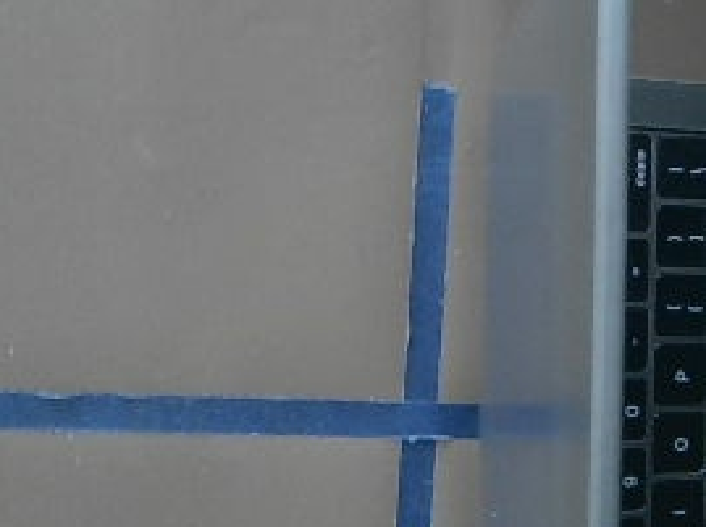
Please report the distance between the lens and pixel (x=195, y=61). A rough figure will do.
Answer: 0.32 m.
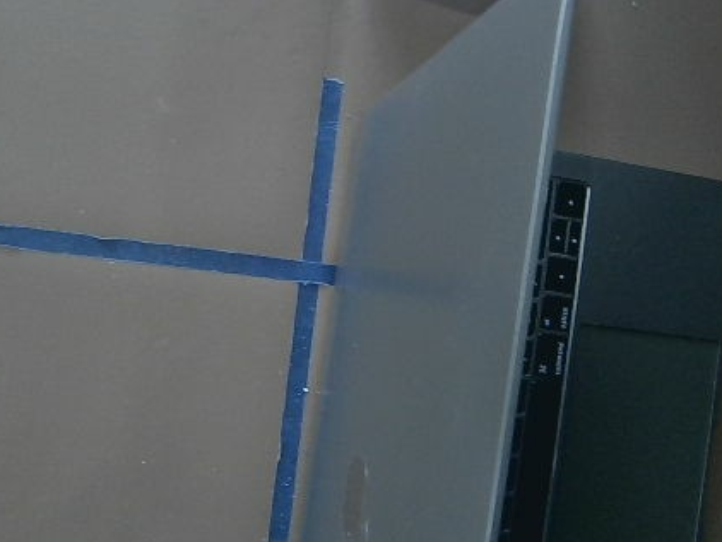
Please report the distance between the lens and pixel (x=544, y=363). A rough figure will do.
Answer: 0.39 m.
